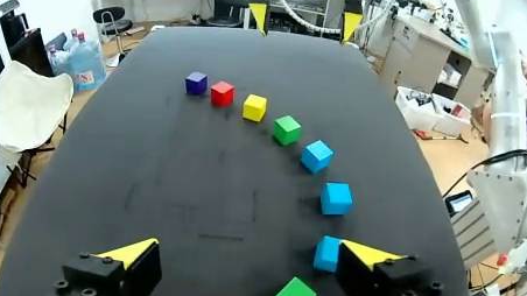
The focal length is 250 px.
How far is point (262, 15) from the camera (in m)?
0.242
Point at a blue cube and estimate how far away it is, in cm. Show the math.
Location: (336, 198)
Edges: (336, 183), (336, 215)
Apparent size = 215 - 183 = 32 px
Actual size ≈ 4.0 cm
Distance from the camera = focal length · actual size / apparent size = 250 · 4.0 / 32 = 31.2 cm
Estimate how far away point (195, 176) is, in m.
0.329
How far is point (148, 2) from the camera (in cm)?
263.3
